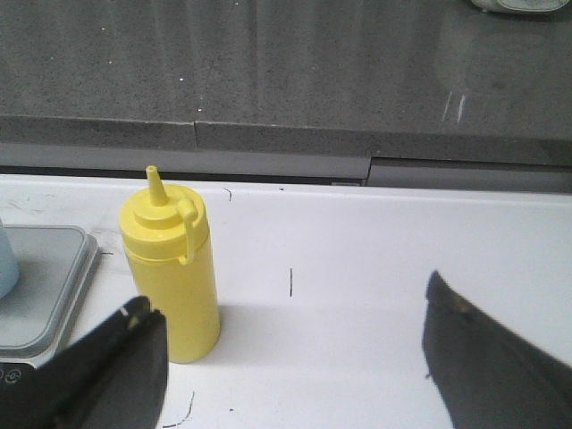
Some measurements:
By how much, and which way, is the scale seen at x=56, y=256 off to the side of the gripper in meters? Leave out the unit. Positive means right.
-0.227
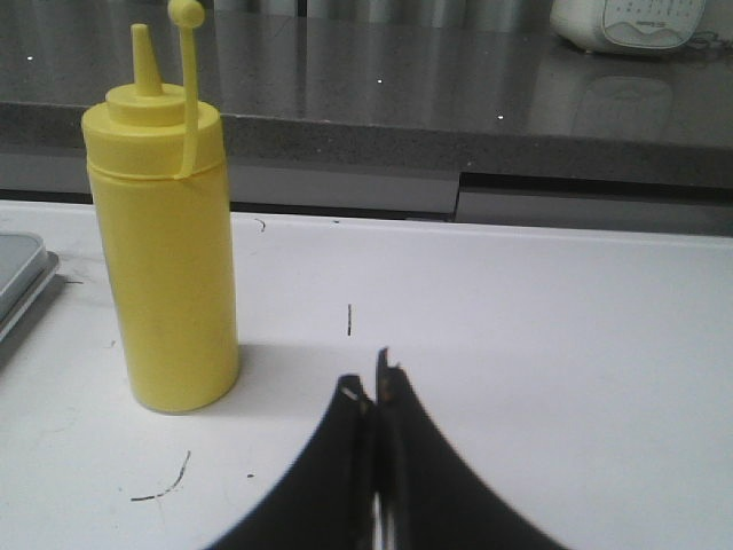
By how much, and which way, is the bottle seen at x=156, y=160 off to the side of the gripper in meters? Leave out the unit. Count right as positive.
-0.092
